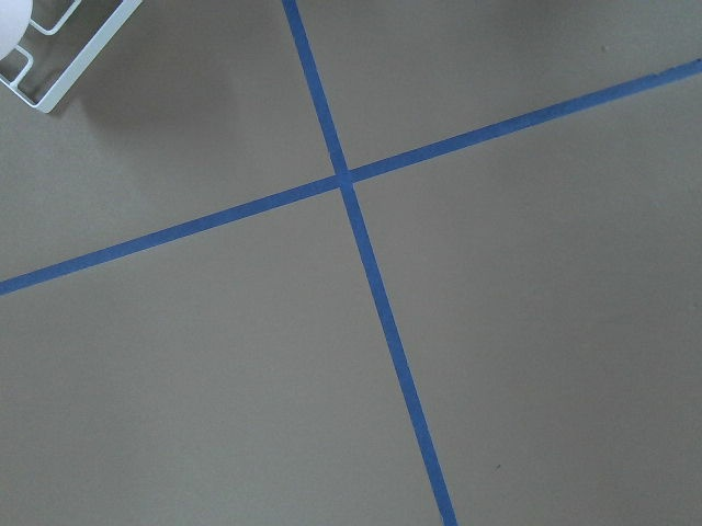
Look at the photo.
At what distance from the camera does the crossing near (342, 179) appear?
approx. 14.8 inches
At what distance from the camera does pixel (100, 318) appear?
approx. 15.3 inches
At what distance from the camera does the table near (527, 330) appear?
approx. 14.3 inches
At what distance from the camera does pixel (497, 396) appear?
approx. 14.3 inches
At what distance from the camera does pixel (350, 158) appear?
approx. 14.8 inches
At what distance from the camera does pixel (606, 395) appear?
approx. 14.1 inches
